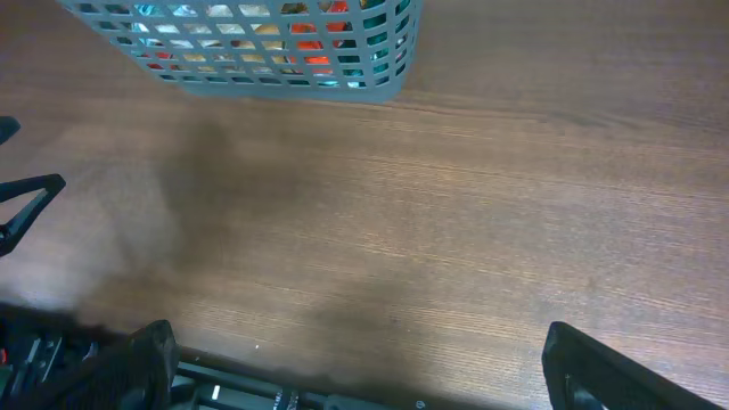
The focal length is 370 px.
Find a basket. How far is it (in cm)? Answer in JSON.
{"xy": [279, 49], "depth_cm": 37.6}
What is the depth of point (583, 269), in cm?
35.8
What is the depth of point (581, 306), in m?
0.347
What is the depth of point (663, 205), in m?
0.367
